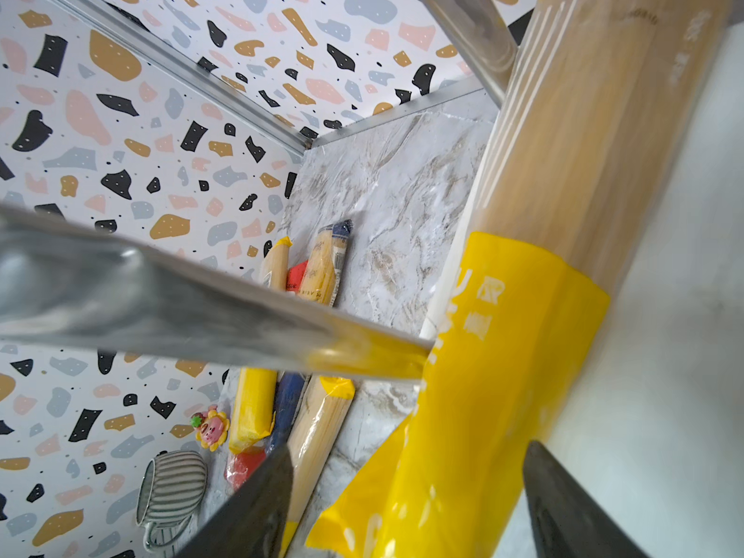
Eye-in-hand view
Checking alignment with the yellow PASTATIME bag at pixel (492, 389): does the arm go left or right?
Right.
Could you tell me how far to the left or right the chrome shelf leg at pixel (182, 311) is from the fingers, in centimeters? A rough figure will do.
Left by 7cm.
Would moving the gripper 4cm in its pointing direction leave it still before the chrome shelf leg at pixel (182, 311)? Return a boolean.
False
Vertically, in the tool's frame, how far is it from the tool tip's line to the chrome shelf leg at pixel (182, 311), in centimeters? A rough figure will do.
Up by 3cm.
